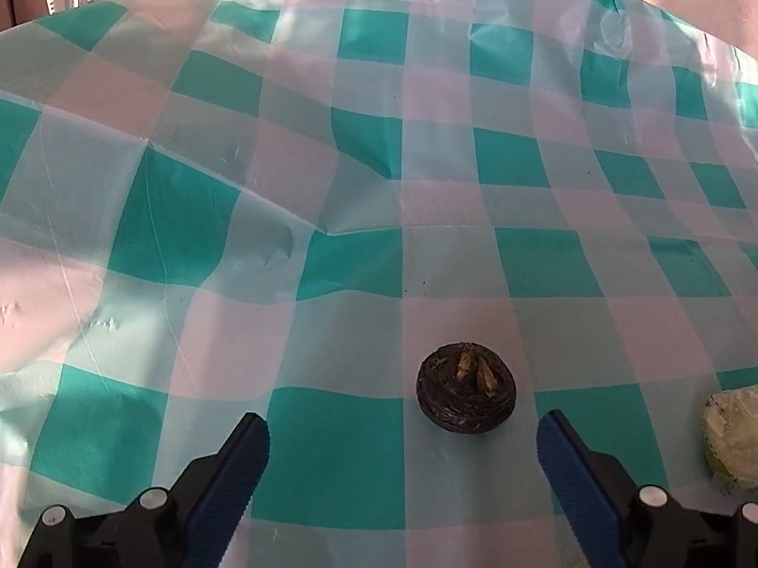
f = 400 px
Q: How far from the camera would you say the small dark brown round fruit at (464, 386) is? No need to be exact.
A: 0.14 m
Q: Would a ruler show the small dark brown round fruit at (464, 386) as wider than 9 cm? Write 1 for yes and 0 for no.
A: 0
